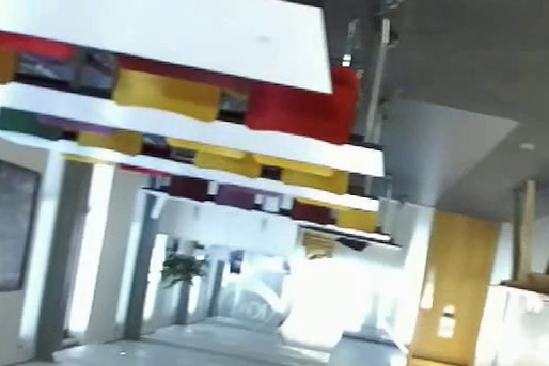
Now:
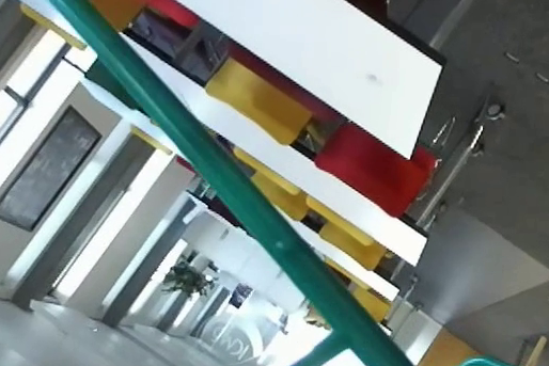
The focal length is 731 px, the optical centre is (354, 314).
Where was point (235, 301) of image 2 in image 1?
[234, 268]
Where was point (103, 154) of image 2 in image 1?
[49, 189]
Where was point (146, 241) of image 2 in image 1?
[128, 249]
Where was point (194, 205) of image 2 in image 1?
[156, 198]
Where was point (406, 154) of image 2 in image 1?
[326, 89]
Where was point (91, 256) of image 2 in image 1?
[86, 285]
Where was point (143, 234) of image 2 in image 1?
[122, 244]
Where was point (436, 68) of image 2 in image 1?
[316, 11]
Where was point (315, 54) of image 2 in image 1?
[200, 39]
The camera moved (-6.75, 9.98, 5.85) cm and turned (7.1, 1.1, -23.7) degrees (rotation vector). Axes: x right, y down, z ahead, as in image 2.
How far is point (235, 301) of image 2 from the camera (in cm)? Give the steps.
Match in image 1: (234, 268)
Lens distortion: small
Corrected for the turn = (234, 268) rotated by (-7.1, -1.1, 23.7) degrees = (231, 309)
Parallax in y = 309 - 301 = 8 px, too small to triangulate
Estimated depth ≈ 813.0 cm
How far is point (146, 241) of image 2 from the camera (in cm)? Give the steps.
Match in image 1: (128, 249)
Lens distortion: small
Corrected for the turn = (128, 249) rotated by (-7.1, -1.1, 23.7) degrees = (142, 249)
Parallax in y = 249 - 241 = 8 px, too small to triangulate
Estimated depth ≈ 772.0 cm
